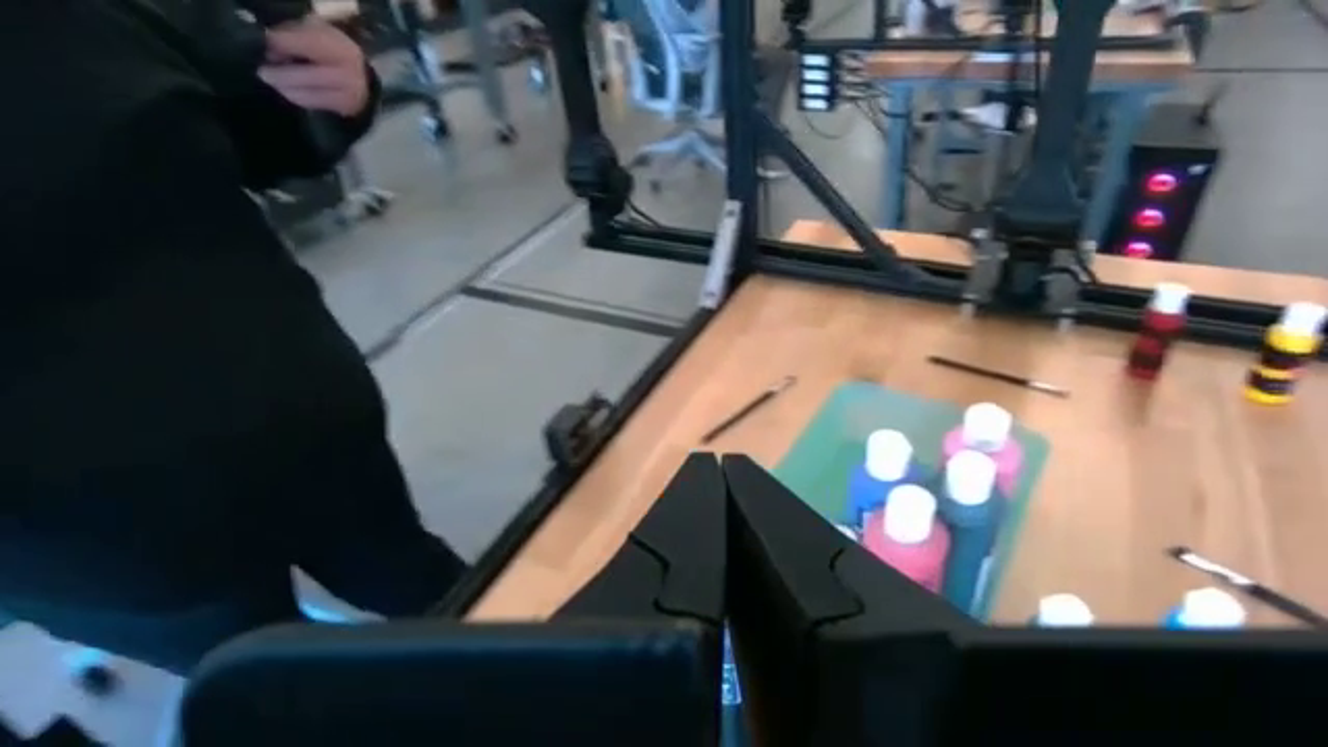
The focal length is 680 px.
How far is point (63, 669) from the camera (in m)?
1.503
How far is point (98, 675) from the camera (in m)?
1.477
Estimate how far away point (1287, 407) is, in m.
0.648
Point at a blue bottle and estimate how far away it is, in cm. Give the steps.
Position in the image: (887, 467)
Opposite edges: (848, 496), (910, 443)
Size in pixels = sqrt((910 - 848)^2 + (496 - 443)^2) = 82 px
Physical size ≈ 5.5 cm
Depth = focal length * physical size / size in pixels = 680 * 5.5 / 82 = 45.6 cm
